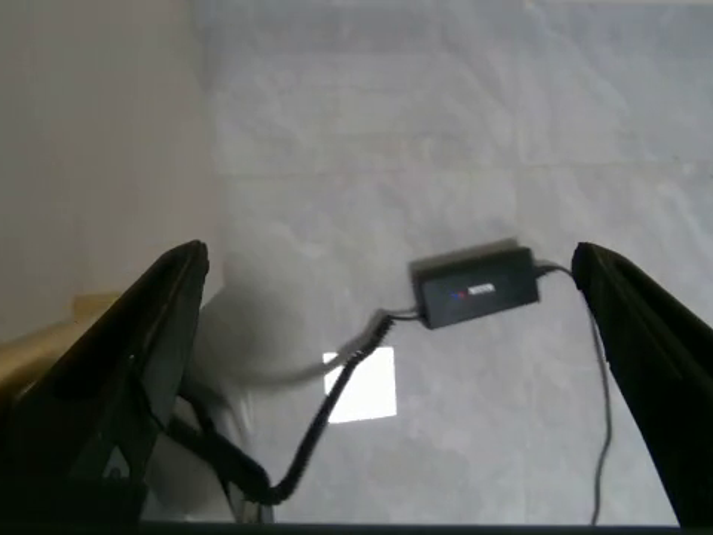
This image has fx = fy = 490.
Operator: Checking: how far is the black adapter near (474,286) from my camera right now (millimetres)? No need to be exact.
Robot: 788
Operator: Please estimate how far the black adapter near (474,286) lies from pixel (308,43). Use millimetres. No need to be exact.
Robot: 472
Operator: I'd like the distance from the camera to pixel (329,314). Use millimetres. No need to be exact.
Robot: 807
Operator: Need depth of pixel (290,79) from the camera. Use millimetres. No need to be exact.
Robot: 774
Operator: Pixel (498,388) — depth (millimetres)? No need to be exact.
Robot: 856
